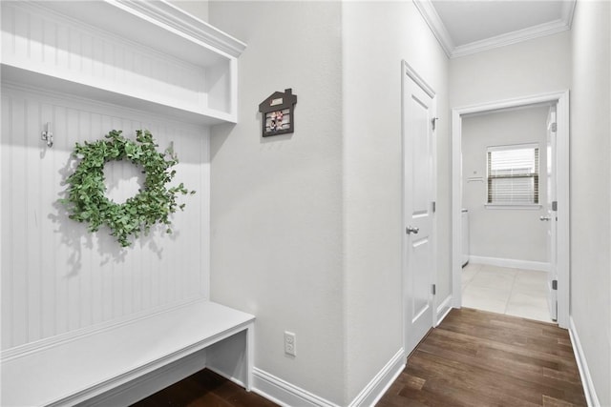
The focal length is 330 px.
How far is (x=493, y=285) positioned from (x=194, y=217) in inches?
153

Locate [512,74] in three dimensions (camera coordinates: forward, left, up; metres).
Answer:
(3.09, -1.96, 1.22)

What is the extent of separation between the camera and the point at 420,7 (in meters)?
2.48

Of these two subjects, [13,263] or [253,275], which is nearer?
[13,263]

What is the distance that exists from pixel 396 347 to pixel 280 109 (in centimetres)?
166

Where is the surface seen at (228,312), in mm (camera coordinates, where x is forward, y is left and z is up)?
(2002, 472, -668)

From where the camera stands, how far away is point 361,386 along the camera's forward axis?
1.71 meters

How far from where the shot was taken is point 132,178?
1816mm

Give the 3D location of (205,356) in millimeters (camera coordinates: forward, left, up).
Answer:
(2203, 674, -1039)

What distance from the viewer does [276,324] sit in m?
1.84

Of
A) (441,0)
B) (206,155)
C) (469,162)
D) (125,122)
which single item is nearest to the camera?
(125,122)

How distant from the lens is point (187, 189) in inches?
82.4

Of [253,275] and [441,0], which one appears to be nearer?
[253,275]

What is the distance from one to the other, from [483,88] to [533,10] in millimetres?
707

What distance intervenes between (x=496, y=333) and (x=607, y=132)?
6.23ft

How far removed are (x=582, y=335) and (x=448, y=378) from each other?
974mm

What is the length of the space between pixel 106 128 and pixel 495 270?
5382mm

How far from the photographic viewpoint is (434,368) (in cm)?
217

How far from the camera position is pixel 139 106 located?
1.73 meters

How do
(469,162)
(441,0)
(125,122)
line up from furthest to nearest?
(469,162) → (441,0) → (125,122)

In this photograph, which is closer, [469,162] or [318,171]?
[318,171]

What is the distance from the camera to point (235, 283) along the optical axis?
205 cm

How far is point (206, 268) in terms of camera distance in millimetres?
2211
